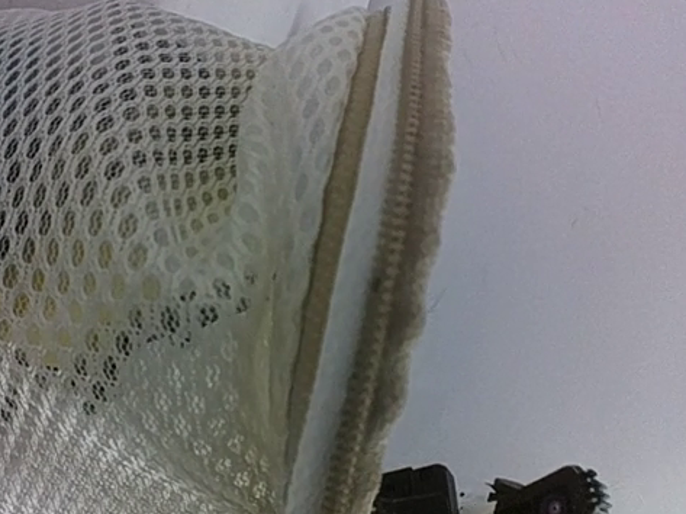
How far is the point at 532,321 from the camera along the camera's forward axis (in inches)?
27.94

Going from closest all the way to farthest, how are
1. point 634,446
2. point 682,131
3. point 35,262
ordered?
1. point 35,262
2. point 682,131
3. point 634,446

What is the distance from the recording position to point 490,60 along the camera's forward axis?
0.667 metres

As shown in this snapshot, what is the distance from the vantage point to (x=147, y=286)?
3.79 inches

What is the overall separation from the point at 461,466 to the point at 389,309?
31.44 inches

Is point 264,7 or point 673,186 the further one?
point 673,186

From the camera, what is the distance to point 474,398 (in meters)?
0.739

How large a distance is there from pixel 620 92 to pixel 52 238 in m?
0.770

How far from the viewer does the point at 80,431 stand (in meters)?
0.096

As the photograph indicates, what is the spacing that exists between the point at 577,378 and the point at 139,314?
762 mm

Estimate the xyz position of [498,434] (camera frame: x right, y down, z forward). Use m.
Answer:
(0.255, 0.283, 0.741)

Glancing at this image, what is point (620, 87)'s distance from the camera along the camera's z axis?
642mm

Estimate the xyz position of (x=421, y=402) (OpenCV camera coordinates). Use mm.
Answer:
(125, 228, 753)

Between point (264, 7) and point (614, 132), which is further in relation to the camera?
point (614, 132)

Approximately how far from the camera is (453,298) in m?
0.724

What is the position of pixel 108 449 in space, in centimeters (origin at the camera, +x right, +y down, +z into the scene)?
(-5.3, 4.4, 9.8)

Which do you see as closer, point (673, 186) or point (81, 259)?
point (81, 259)

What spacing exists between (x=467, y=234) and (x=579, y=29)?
363mm

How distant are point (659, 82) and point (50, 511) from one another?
84.5 centimetres

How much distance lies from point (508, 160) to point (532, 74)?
135mm

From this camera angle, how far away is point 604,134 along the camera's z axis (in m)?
0.657

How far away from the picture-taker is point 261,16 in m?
0.328

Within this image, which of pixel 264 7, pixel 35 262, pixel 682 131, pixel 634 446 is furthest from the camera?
pixel 634 446
